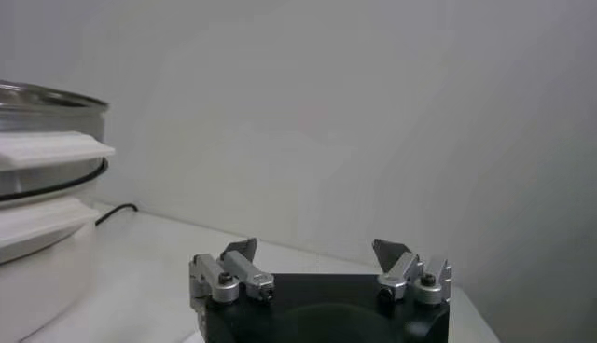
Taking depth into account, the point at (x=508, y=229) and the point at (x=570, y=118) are 7.7 in apart.
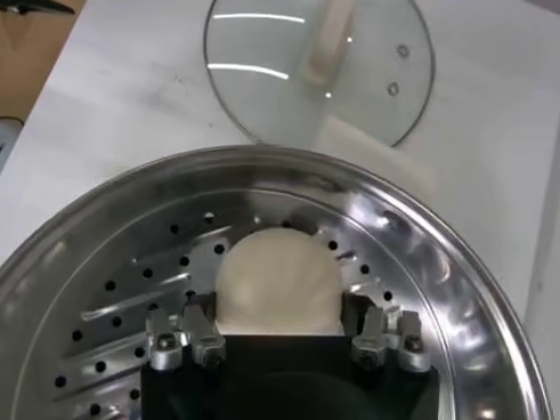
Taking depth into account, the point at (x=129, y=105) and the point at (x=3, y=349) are 11.8 in apart.
